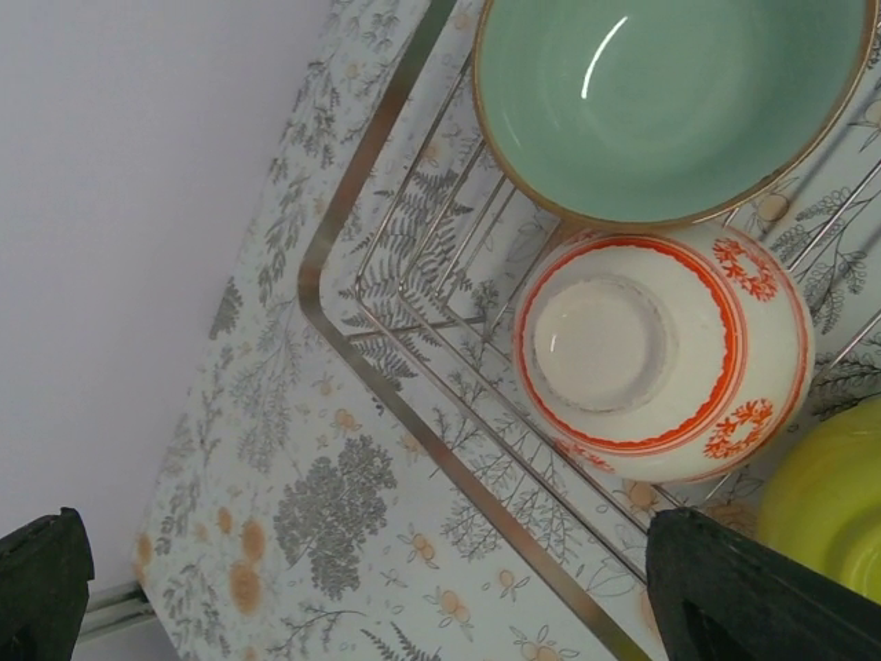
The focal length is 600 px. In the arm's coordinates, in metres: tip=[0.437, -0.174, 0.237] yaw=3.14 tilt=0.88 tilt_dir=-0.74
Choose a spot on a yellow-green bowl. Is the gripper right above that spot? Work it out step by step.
Yellow-green bowl: at (847, 508)
Spot straight below the gripper: (667, 457)
Offset right in the picture ~ 0.049 m
Offset up in the picture ~ -0.011 m
Picture right, in the arm's axes = (cos(yaw), sin(yaw)) = (cos(3.14), sin(3.14)) = (-1.000, 0.002)
Picture up, in the arm's axes = (-sin(yaw), cos(yaw)) = (-0.002, -1.000)
Move = offset right * picture right + offset up * picture up = 0.049 * (-1.000, 0.002) + (-0.011) * (-0.002, -1.000) = (-0.049, 0.011) m
Target = tip + move = (0.437, -0.174) + (-0.049, 0.011) = (0.388, -0.163) m
Length of the move = sqrt((-0.049)**2 + 0.011**2) = 0.050 m
Lined up (within 0.02 m)? 0.050 >= 0.02, so no
